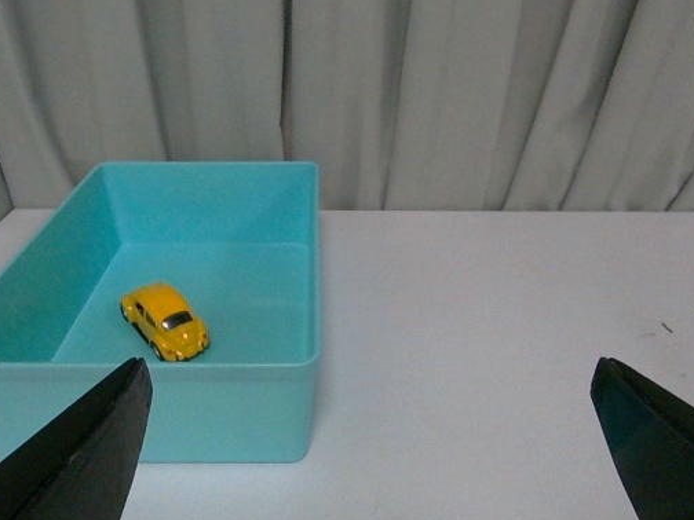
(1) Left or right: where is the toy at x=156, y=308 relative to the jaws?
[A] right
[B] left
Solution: B
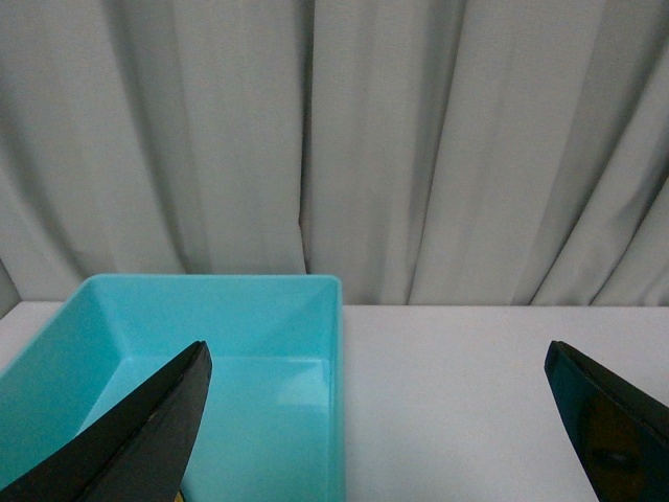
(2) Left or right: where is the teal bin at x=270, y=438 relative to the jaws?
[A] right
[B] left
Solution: B
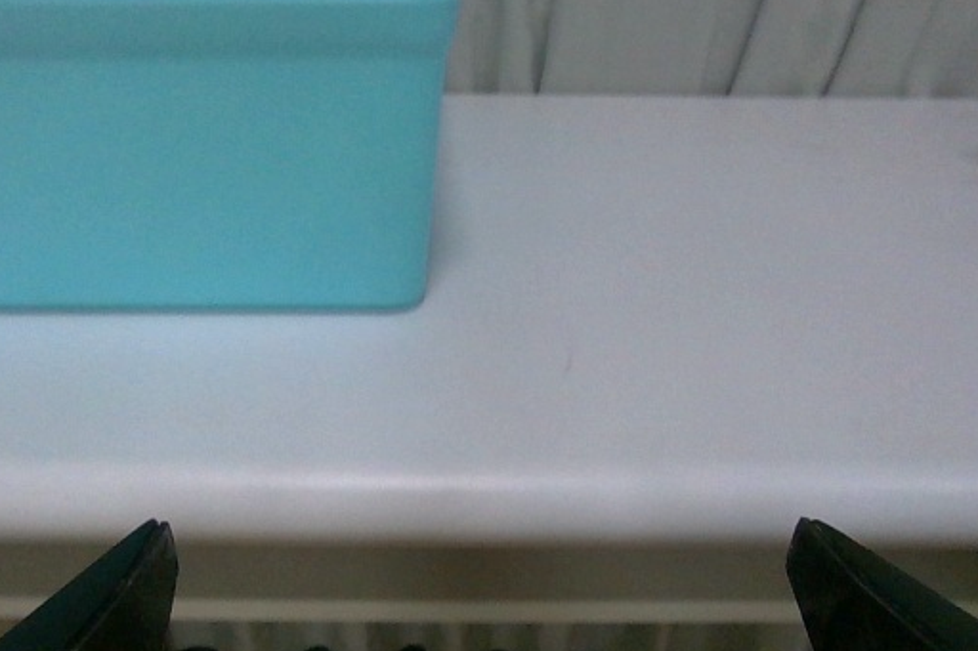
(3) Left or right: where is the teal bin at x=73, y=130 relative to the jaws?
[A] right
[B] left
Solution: B
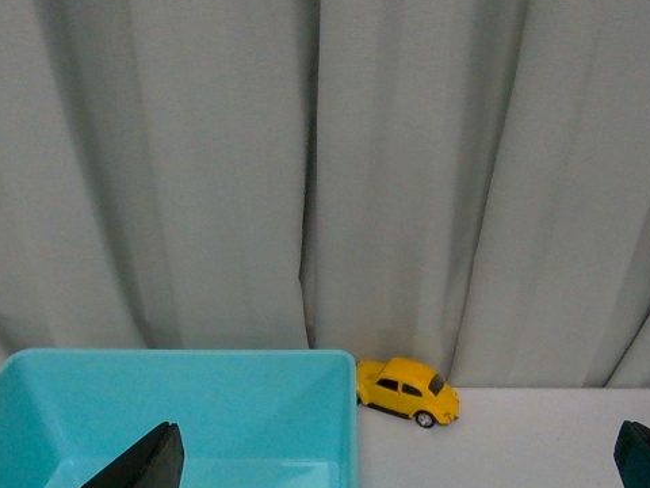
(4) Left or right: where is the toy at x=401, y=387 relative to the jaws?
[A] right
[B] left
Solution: A
